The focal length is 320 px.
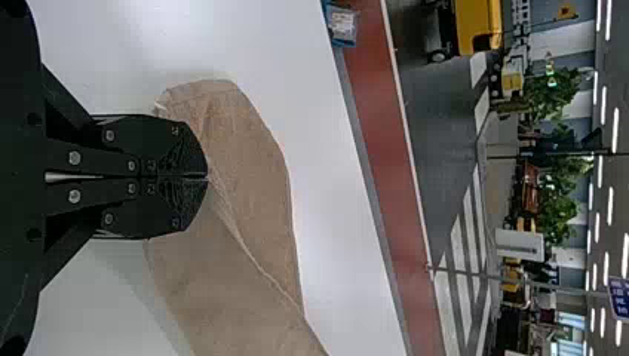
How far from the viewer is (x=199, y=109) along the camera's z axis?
0.35 meters

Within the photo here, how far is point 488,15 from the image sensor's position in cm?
331.2

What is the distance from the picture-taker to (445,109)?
4481 mm

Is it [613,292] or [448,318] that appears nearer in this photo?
[613,292]

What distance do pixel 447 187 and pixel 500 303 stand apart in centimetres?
532.3

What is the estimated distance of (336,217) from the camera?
1.935 ft

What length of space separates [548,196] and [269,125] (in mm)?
12926

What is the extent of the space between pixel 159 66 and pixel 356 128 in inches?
82.25

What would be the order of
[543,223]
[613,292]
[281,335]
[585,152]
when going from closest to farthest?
[281,335], [613,292], [585,152], [543,223]

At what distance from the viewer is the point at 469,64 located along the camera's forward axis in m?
5.87

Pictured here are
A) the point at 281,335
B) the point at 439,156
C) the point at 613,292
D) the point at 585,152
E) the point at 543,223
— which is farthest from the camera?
the point at 543,223

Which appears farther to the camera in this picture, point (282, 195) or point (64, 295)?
point (282, 195)

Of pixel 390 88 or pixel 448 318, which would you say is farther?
pixel 448 318

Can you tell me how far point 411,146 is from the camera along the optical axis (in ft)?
10.90

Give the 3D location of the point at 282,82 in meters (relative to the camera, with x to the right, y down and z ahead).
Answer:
(-0.048, -0.140, 0.477)

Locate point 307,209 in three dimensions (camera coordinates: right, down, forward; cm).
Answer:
(-1.1, 5.4, 52.2)

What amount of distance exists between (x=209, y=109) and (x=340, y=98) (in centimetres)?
30.5

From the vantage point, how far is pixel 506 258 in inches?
309.10

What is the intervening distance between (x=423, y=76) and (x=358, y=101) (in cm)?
173.5

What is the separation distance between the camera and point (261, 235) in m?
0.42

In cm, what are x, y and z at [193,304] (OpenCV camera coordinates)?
(-13.0, 13.8, 34.4)

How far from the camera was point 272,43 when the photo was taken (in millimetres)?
460

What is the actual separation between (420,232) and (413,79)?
1653 millimetres
